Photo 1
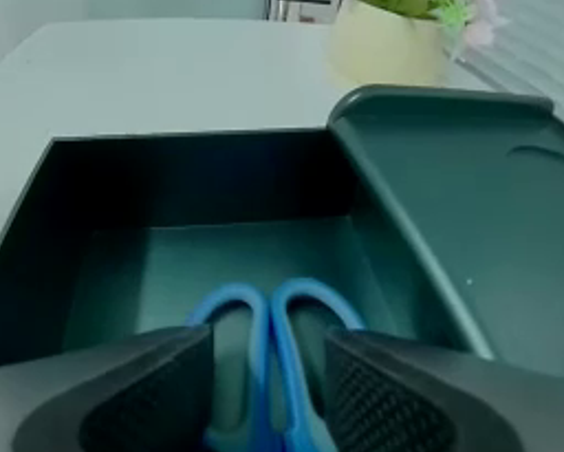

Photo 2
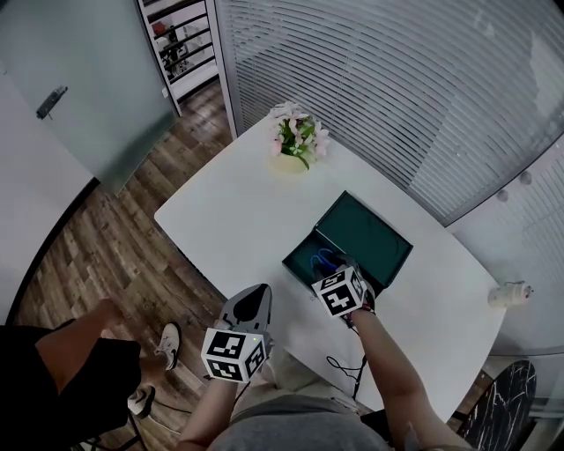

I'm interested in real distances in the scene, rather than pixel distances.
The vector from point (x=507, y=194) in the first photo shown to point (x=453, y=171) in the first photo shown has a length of 1 inch.
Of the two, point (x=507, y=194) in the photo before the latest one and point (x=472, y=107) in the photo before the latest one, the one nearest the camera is point (x=507, y=194) in the photo before the latest one.
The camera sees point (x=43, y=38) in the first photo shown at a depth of 13 inches.
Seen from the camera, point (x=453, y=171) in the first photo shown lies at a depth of 5 inches.
